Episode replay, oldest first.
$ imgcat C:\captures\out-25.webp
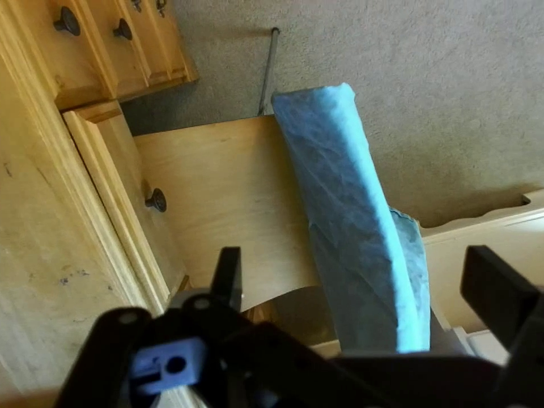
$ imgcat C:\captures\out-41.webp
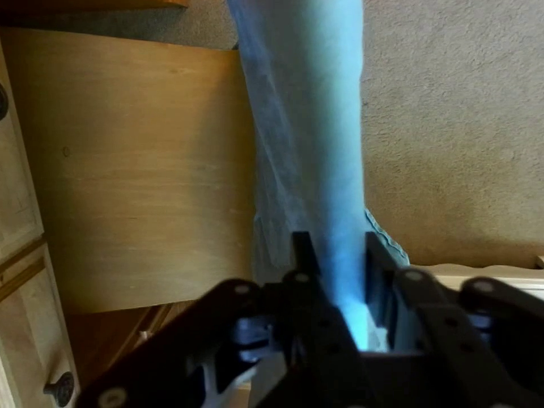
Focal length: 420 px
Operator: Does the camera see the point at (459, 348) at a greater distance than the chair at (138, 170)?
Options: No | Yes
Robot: No
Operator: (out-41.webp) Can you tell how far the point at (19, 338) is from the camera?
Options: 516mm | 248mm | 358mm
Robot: 358mm
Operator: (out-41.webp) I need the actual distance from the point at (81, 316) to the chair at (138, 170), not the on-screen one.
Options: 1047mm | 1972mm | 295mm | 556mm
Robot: 295mm
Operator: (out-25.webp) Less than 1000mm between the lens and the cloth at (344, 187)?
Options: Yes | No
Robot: Yes
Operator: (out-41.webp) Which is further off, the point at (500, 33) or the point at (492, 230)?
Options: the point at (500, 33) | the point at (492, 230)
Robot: the point at (492, 230)
